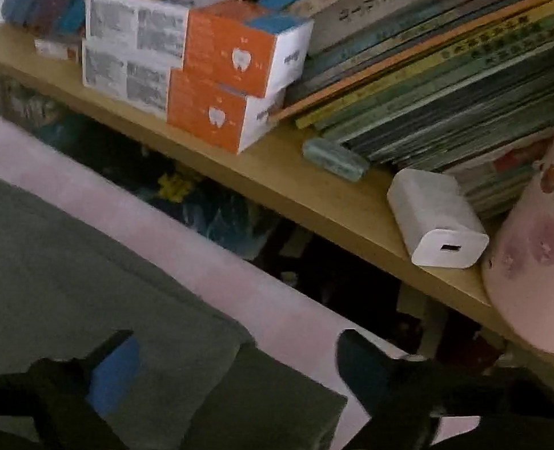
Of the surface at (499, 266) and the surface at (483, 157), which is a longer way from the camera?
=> The surface at (483, 157).
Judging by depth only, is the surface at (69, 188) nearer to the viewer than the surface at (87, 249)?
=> No.
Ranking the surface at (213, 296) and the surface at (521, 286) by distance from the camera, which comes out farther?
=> The surface at (213, 296).
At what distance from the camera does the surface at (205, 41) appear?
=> 22.4 cm.
